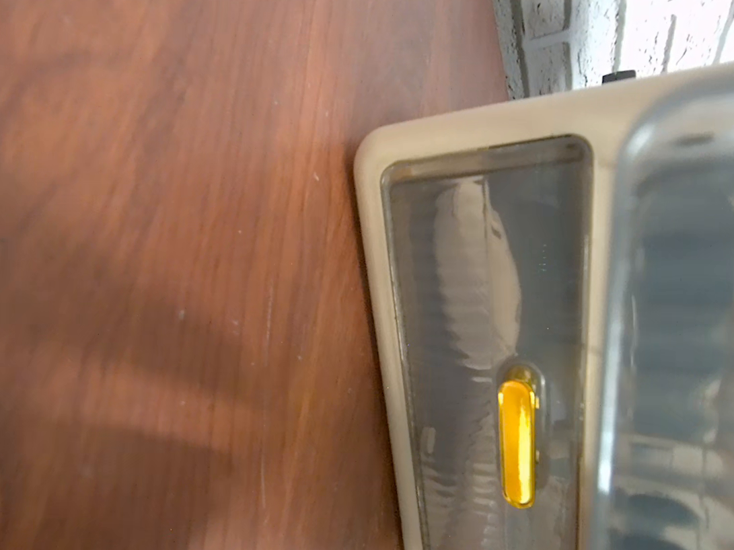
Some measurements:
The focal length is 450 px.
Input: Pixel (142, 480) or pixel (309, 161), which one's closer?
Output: pixel (142, 480)
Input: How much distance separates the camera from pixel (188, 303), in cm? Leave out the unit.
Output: 9.9
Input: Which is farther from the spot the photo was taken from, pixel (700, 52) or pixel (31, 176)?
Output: pixel (700, 52)
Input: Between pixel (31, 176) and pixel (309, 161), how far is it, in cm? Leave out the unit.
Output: 8.1
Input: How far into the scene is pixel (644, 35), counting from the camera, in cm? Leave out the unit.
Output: 46.7
